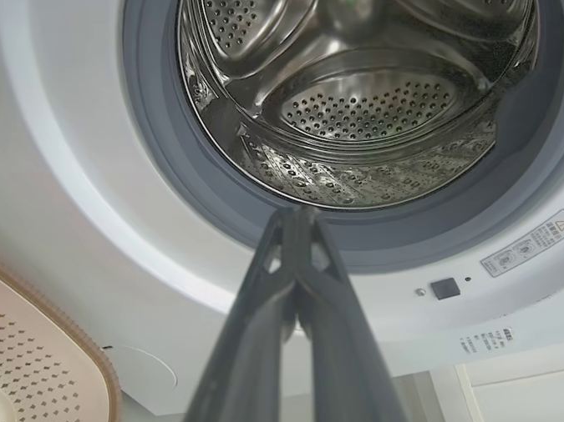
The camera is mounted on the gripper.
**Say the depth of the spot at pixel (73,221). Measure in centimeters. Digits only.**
39.4

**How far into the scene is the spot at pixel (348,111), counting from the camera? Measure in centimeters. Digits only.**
70.9

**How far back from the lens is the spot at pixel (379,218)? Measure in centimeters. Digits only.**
41.7

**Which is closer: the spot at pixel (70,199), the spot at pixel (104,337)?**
spot at pixel (70,199)

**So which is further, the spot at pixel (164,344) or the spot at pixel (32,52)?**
spot at pixel (164,344)

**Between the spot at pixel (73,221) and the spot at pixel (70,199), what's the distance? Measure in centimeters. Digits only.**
2.6

